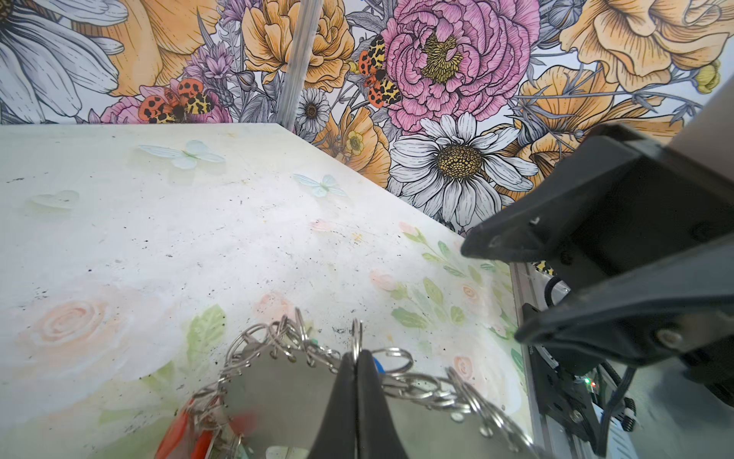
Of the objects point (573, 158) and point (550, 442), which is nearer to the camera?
point (573, 158)

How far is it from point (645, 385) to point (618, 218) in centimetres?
51.1

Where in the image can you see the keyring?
[278,381]

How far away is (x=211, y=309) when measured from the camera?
24.3 centimetres

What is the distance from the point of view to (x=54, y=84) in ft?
1.235

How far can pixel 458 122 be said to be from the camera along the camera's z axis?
0.618 meters

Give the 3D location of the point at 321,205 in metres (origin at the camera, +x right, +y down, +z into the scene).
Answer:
(-0.066, -0.026, 0.474)

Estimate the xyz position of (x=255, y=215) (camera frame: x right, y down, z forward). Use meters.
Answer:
(-0.150, -0.008, 0.379)

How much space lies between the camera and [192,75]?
53.3 centimetres

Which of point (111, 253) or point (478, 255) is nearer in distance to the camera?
point (478, 255)

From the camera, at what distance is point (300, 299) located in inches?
11.44

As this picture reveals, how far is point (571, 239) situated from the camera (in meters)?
0.134

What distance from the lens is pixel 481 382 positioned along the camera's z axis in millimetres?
296

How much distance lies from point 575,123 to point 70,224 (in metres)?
0.803

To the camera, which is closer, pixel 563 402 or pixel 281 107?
pixel 563 402

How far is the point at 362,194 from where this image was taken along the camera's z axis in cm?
57.8

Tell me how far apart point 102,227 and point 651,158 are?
1.372 ft

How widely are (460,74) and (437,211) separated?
31.1cm
